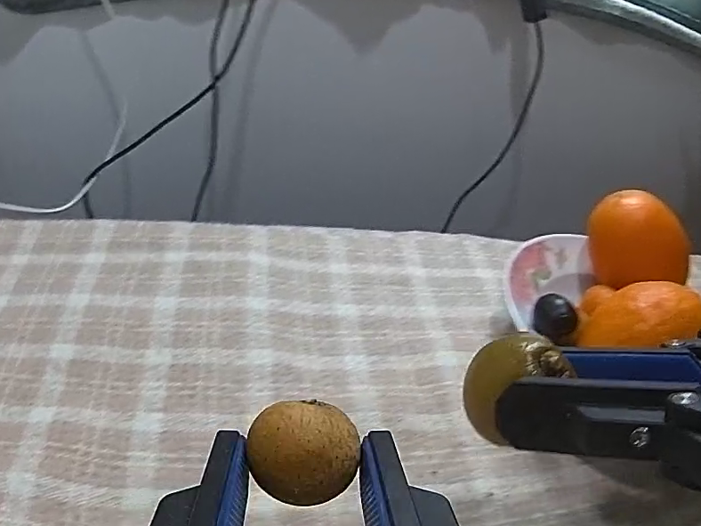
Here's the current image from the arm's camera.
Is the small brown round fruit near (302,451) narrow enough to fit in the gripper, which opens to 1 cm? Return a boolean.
false
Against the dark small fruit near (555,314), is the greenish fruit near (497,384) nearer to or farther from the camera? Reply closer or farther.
closer
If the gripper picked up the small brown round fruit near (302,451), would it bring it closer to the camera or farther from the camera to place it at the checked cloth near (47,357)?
farther
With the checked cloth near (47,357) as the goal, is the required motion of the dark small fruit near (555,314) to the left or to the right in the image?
left
